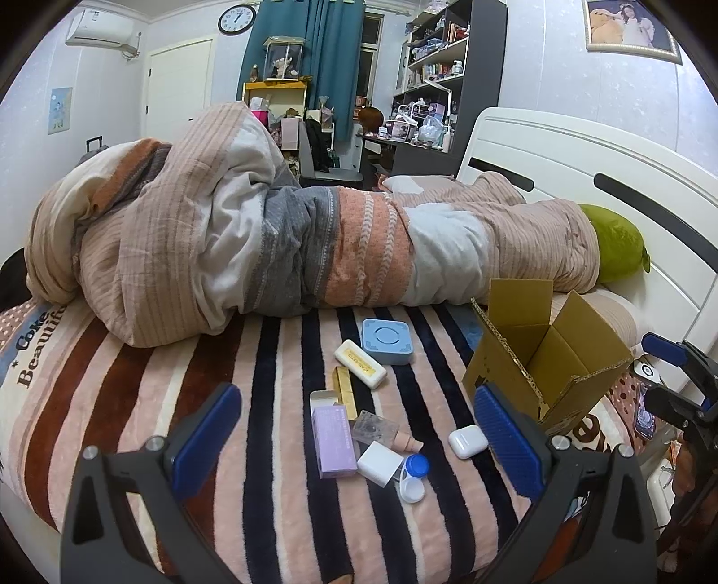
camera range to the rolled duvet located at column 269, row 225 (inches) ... 14.2
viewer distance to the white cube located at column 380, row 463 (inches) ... 10.8
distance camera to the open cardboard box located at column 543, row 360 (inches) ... 15.0
